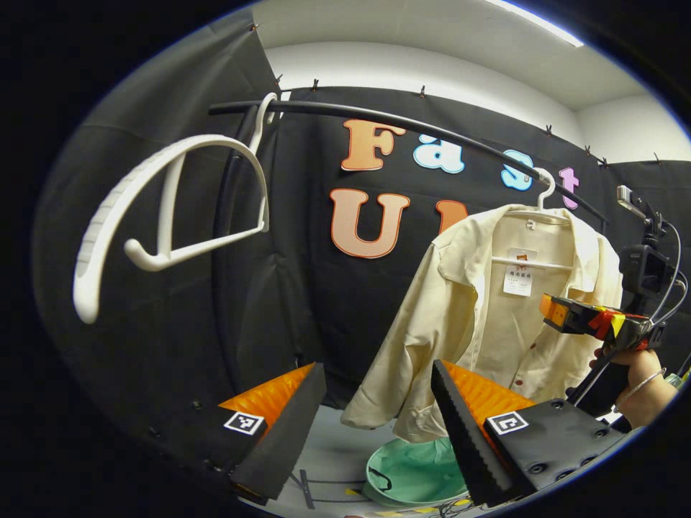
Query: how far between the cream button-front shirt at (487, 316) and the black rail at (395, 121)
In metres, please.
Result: About 0.398m
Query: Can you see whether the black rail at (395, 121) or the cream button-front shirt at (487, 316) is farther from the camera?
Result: The cream button-front shirt
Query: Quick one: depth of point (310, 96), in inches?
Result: About 38.4in
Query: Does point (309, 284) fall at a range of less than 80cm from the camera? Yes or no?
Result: No
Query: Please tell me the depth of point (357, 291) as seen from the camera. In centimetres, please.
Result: About 110.0cm
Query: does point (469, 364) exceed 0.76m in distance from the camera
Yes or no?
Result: No
